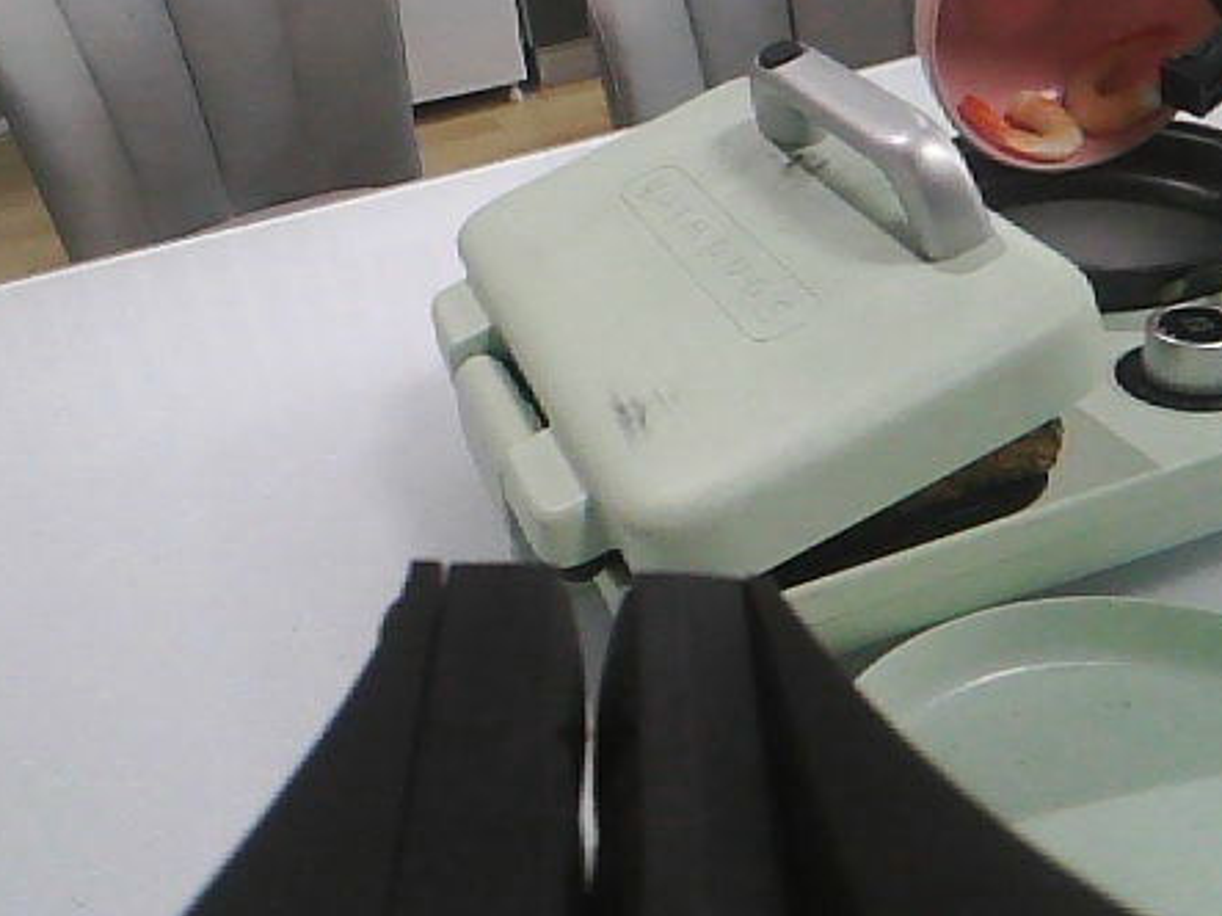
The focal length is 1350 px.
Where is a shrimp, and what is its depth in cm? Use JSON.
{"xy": [1033, 128], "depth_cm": 57.3}
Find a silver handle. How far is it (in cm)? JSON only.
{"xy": [806, 95], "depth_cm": 48.0}
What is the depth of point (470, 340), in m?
0.528
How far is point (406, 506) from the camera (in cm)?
58.0
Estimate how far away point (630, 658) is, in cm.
10.3
